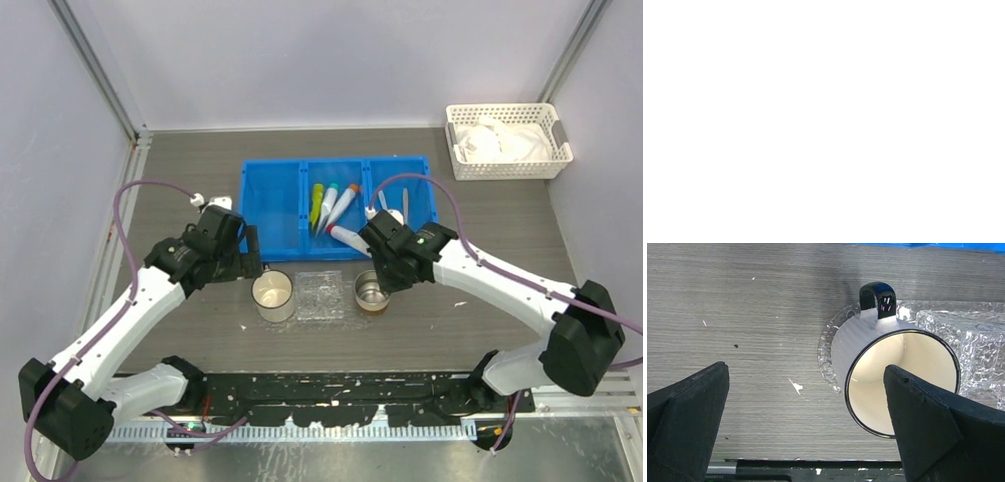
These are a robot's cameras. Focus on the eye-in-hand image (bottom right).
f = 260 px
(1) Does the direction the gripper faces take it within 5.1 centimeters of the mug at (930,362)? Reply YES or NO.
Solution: NO
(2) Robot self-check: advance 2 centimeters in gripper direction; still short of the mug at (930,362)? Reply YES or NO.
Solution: YES
